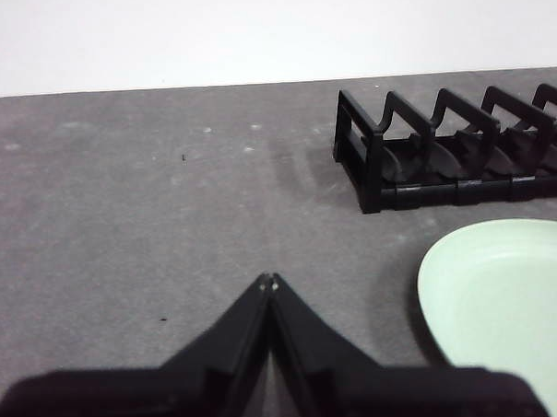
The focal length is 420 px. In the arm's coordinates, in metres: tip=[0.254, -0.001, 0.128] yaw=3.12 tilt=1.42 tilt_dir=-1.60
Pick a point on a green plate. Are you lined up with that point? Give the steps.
Green plate: pixel (497, 304)
Where the gripper would land if lowered vertically: below the image
Offset right in the image ≈ 0.152 m
Offset up in the image ≈ 0.107 m
Image right, in the arm's axes = (cos(yaw), sin(yaw)) = (cos(3.12), sin(3.12)) = (-1.000, 0.022)
Image up, in the arm's axes = (-sin(yaw), cos(yaw)) = (-0.022, -1.000)
Move = offset right × image right + offset up × image up = 0.152 × (-1.000, 0.022) + 0.107 × (-0.022, -1.000) = (-0.154, -0.104) m
Target = tip + move = (0.254, -0.001) + (-0.154, -0.104) = (0.100, -0.105) m
Length of the move = √((-0.154)² + (-0.104)²) = 0.186 m
Lined up (within 0.02 m)? 0.186 ≥ 0.02, so no
